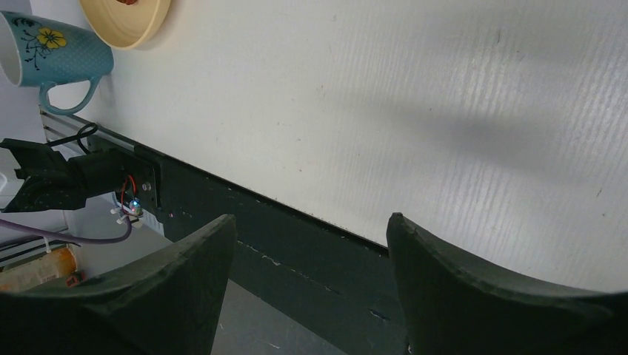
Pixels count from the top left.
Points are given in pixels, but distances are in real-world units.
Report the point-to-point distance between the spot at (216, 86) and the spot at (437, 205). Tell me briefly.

Roughly 0.249 m.

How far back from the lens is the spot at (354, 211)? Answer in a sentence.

I'd say 0.281 m.

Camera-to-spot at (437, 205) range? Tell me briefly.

About 0.239 m from the camera.

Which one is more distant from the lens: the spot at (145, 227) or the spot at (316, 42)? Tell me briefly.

The spot at (145, 227), by depth.

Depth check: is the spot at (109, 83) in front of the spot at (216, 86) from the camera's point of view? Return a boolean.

False

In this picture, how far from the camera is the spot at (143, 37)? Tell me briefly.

Looks like 0.340 m.

